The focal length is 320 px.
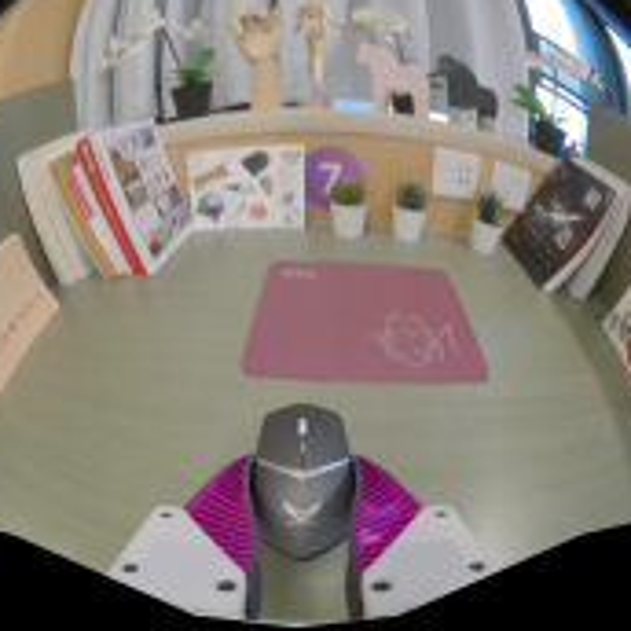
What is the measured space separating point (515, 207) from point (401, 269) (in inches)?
12.43

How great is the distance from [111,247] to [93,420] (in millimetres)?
285

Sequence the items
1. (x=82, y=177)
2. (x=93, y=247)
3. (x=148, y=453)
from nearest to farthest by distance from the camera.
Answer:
(x=148, y=453), (x=82, y=177), (x=93, y=247)

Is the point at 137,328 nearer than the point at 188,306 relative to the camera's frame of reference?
Yes

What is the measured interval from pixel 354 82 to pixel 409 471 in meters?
1.007

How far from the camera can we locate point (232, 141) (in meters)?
0.487

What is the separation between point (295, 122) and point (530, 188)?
0.461 meters

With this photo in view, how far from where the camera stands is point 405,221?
509 mm

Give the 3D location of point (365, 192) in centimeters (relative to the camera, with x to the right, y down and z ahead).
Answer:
(8.4, -20.6, 50.6)

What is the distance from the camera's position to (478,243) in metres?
0.516

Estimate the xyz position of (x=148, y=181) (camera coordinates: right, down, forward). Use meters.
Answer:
(-0.265, -0.223, 0.437)

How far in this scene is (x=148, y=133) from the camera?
0.429 metres

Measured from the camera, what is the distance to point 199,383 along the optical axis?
0.982 ft

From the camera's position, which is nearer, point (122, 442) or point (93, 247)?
point (122, 442)

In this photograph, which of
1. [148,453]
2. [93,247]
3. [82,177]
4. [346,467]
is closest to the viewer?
[346,467]

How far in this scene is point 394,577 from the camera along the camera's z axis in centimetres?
6.1

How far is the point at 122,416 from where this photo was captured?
262 millimetres

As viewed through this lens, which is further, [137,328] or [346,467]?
[137,328]

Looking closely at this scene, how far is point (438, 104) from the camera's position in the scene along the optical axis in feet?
2.550

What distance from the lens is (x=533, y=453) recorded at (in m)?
0.231

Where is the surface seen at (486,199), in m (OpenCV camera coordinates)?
(0.300, -0.206, 0.479)

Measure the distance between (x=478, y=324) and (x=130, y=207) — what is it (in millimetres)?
504

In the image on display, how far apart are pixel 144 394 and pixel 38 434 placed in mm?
149
